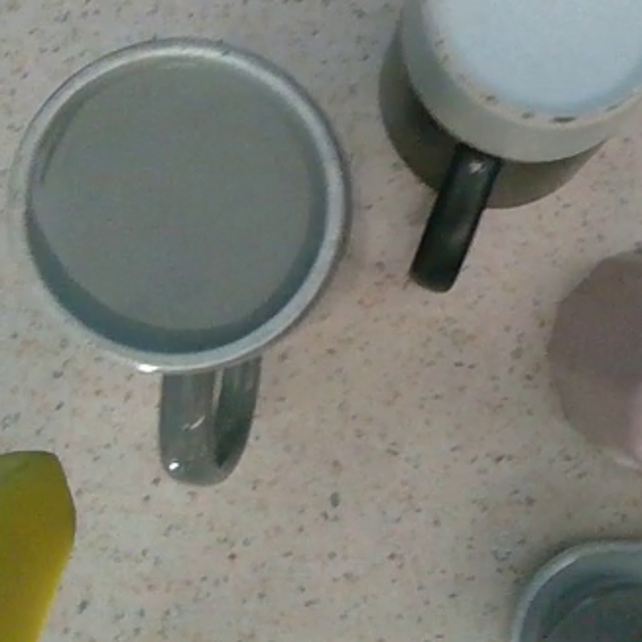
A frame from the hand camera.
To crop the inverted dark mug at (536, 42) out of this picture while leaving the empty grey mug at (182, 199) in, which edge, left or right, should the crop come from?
Right
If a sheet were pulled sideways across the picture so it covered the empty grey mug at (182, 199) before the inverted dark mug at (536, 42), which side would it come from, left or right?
Left
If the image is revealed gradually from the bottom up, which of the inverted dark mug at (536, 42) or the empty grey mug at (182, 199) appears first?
The empty grey mug
